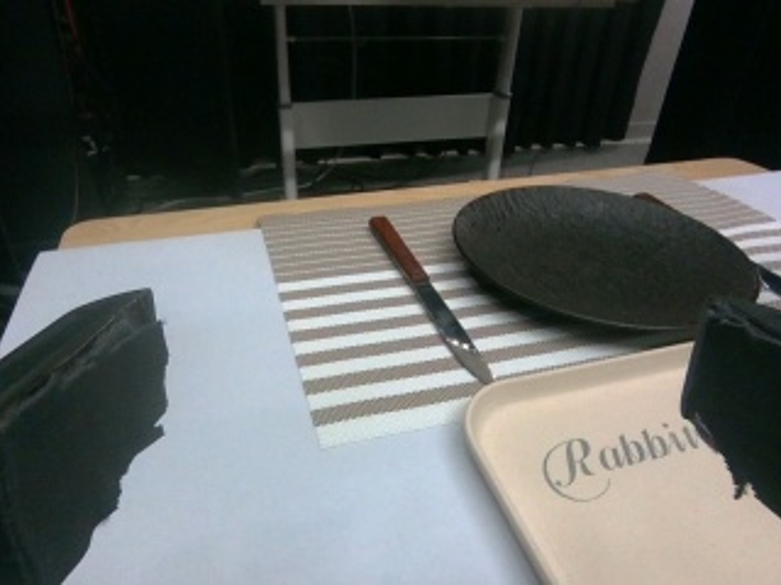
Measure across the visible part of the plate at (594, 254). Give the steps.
Actual size ≈ 20.1 cm
Edge pixels: (456, 228), (757, 288)
Apparent size = √((757 - 456)² + (288 - 228)²) = 307 px
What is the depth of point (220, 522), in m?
0.218
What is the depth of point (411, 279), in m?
0.368
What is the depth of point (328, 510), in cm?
22.4
